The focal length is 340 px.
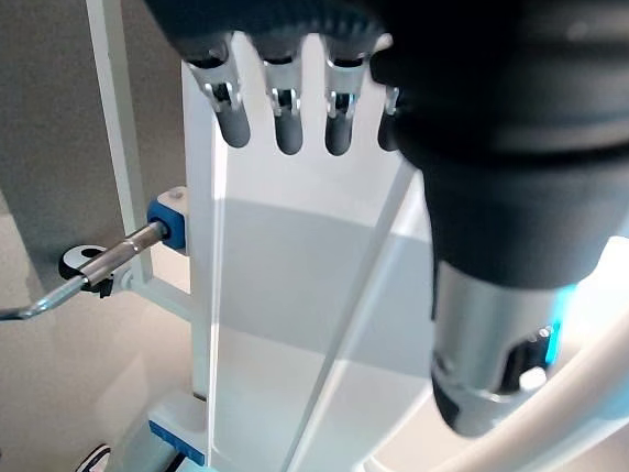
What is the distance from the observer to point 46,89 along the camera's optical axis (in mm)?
531

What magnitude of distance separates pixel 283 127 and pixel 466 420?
0.147 metres

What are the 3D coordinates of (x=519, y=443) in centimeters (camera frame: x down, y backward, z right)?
(15.7, -24.2, 15.5)

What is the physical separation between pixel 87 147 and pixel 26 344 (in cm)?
38.8

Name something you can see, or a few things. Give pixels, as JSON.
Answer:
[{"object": "blue corner cap", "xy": [170, 221]}]

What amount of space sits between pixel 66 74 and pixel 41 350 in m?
0.510

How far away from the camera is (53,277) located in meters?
0.631

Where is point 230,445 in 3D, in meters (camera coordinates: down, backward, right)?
(0.262, -0.411, -0.106)

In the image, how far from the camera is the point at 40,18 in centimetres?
49.6

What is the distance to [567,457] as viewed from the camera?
0.717ft

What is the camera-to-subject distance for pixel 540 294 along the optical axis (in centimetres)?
6.0

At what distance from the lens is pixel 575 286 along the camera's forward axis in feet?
0.196

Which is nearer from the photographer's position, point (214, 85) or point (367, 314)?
point (214, 85)

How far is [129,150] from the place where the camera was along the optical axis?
1.685ft

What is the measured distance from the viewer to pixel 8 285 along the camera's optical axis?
22.53 inches

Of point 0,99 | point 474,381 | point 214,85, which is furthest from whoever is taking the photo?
point 0,99

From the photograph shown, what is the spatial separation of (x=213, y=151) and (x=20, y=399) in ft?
2.557

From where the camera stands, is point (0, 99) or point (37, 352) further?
point (37, 352)
